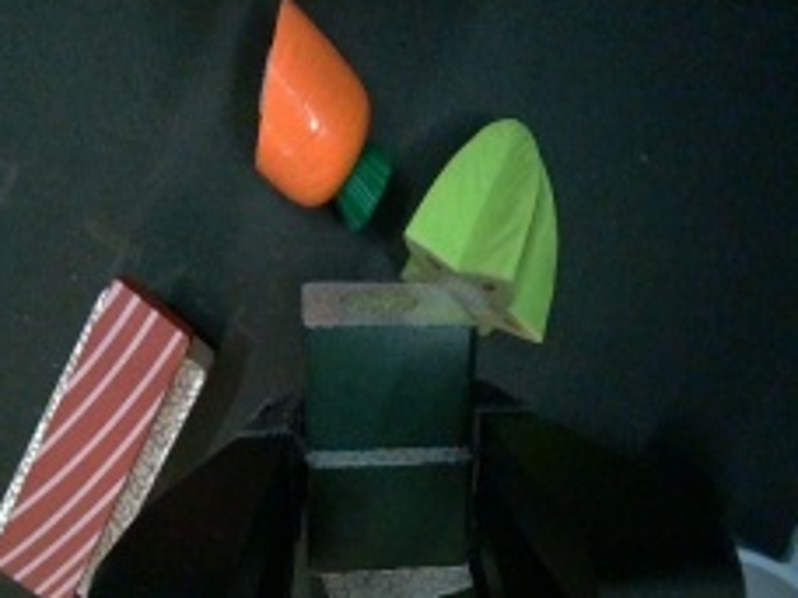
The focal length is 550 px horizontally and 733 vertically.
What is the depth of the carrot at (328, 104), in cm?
17.3
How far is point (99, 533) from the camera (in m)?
0.168
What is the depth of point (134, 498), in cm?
17.3
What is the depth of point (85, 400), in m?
0.164
